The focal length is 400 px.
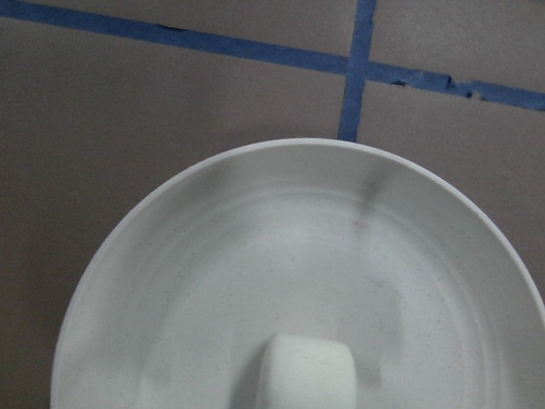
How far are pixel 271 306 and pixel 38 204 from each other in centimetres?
11.9

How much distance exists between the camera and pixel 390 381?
176 mm

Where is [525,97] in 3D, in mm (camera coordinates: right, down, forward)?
(127, -55, 199)

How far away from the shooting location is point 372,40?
0.658ft

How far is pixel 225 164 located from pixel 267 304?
0.07 m

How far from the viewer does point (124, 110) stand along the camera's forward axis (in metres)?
0.19

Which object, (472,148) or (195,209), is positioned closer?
(195,209)

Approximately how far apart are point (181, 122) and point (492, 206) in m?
0.16

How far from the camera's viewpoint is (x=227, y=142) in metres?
0.19

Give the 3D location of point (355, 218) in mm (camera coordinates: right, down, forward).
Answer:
(38, 5, 182)

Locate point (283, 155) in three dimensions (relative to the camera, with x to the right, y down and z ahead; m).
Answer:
(0.004, -0.022, 0.166)

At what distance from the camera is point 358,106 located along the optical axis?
19.6 cm

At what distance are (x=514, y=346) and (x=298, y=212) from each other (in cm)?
10.8

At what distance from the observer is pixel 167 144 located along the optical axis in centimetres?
19.2

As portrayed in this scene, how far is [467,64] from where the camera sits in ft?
0.66

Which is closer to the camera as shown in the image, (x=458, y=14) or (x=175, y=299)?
(x=175, y=299)

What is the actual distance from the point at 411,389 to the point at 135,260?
13.3cm

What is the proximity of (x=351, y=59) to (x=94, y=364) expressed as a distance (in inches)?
7.17

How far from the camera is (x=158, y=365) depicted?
0.17 m

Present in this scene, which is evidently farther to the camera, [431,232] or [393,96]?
[393,96]

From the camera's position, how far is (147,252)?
0.17m
